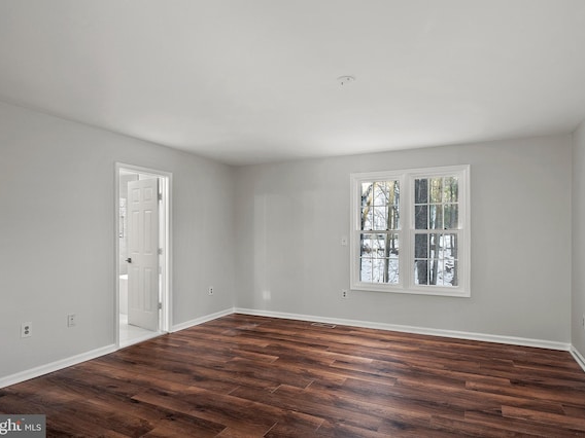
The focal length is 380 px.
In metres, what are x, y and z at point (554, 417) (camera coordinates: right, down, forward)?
(1.87, 1.42, 2.64)

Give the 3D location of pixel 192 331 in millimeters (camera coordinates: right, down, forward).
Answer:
(-1329, 1497, 5055)

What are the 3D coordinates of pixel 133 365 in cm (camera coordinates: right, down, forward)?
(-157, 145, 379)

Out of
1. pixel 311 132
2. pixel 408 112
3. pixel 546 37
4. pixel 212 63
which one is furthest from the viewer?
pixel 311 132

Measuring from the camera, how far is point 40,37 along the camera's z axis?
2.20 m

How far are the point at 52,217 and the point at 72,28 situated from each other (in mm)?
2160

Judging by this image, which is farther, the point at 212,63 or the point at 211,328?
the point at 211,328

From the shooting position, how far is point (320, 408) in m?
2.83

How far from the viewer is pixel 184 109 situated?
11.4 ft

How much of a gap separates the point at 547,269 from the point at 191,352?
4161 millimetres

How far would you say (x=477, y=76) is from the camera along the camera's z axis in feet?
8.71

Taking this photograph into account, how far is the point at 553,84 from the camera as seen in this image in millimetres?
2789

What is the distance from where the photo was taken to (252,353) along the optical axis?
13.6 feet

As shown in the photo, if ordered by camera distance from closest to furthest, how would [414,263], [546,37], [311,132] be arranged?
[546,37]
[311,132]
[414,263]

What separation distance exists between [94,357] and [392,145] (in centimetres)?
419

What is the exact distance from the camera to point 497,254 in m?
4.51

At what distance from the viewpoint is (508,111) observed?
3.42 m

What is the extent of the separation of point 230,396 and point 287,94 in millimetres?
2498

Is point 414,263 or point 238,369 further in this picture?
point 414,263

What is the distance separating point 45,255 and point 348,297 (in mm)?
3654

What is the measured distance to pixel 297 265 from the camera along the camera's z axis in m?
5.77

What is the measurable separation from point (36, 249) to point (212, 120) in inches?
79.4

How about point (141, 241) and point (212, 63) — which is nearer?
point (212, 63)
